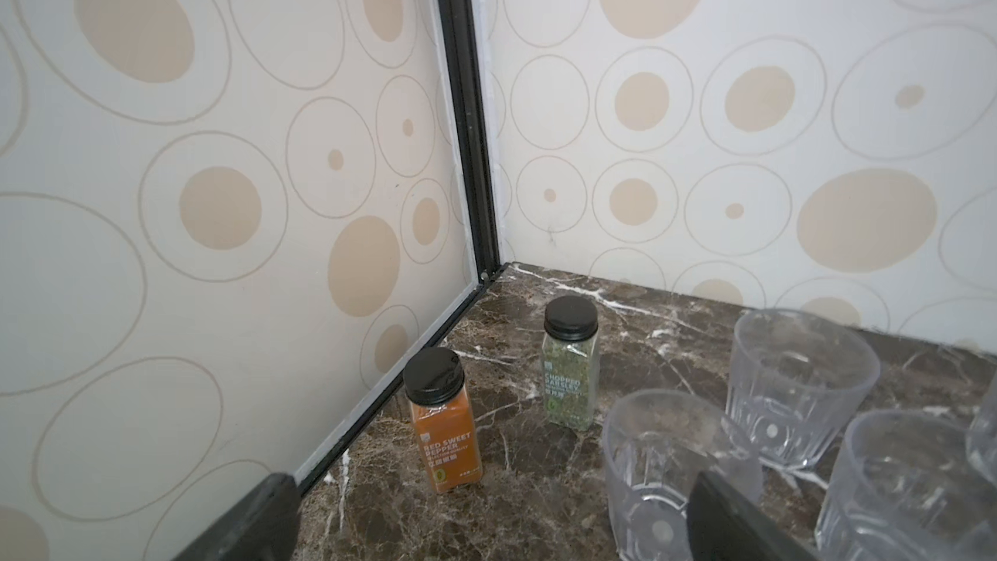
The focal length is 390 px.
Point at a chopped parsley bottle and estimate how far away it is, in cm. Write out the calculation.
Position in the image: (571, 355)
Opposite edges: (570, 295), (570, 427)
Span in pixels = 427 − 295 = 132 px
Physical span ≈ 11.1 cm
Depth = focal length × physical span / span in pixels = 390 × 11.1 / 132 = 32.8 cm
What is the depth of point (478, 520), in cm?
29.6
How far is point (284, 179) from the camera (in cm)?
33.7
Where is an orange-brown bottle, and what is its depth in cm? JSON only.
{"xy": [438, 402], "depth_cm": 27.0}
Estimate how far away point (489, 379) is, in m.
0.410
